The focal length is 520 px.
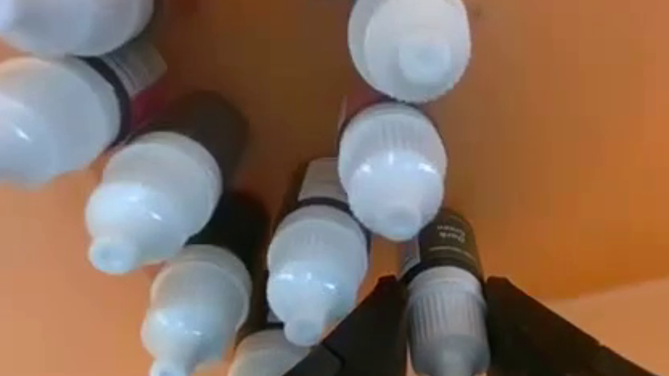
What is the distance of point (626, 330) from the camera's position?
0.138 m

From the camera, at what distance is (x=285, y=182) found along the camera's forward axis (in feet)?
0.397

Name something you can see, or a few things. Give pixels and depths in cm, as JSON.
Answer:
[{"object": "white cap", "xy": [446, 335], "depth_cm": 8.9}]

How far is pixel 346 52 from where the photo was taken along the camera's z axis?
0.355ft

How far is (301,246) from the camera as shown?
0.283ft

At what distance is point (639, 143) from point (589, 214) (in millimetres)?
20

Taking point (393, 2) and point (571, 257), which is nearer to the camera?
point (393, 2)

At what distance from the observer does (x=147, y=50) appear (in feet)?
0.331

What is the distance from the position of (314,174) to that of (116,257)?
0.042m

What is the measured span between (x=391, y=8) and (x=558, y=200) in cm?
7.3

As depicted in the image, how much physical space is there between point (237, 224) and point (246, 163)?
1.6 cm

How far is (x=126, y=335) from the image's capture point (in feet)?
0.462

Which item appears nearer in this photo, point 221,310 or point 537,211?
point 221,310

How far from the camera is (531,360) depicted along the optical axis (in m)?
0.071

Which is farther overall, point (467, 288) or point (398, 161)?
point (467, 288)

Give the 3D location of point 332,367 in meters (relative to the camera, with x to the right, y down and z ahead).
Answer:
(0.000, 0.024, 0.068)

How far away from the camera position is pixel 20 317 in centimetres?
13.9

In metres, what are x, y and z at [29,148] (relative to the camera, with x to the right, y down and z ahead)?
(-0.039, -0.005, 0.073)
